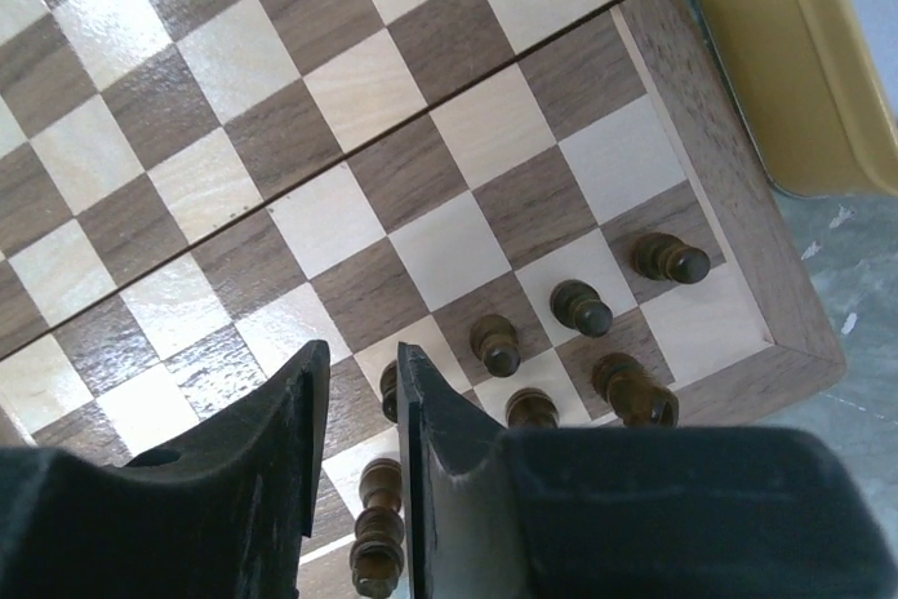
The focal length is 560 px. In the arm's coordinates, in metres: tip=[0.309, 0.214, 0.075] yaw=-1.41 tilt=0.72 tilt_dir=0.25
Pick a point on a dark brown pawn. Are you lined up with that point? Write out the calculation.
Dark brown pawn: at (668, 260)
Spot straight below the gripper: (378, 322)
Error right in the picture ≈ 0.085 m
Error up in the picture ≈ 0.025 m
Picture right, in the arm's axes = (cos(yaw), sin(yaw)) = (cos(-1.41), sin(-1.41)) = (0.160, -0.987)
Picture up, in the arm's axes = (-sin(yaw), cos(yaw)) = (0.987, 0.160)
Move = error right · picture right + error up · picture up = 0.085 · (0.160, -0.987) + 0.025 · (0.987, 0.160) = (0.038, -0.080) m
New position = tip + move = (0.309, 0.214) + (0.038, -0.080) = (0.347, 0.134) m
Length of the move = √(0.038² + (-0.080)²) = 0.089 m
Lined up (within 0.02 m)? 0.089 ≥ 0.02, so no
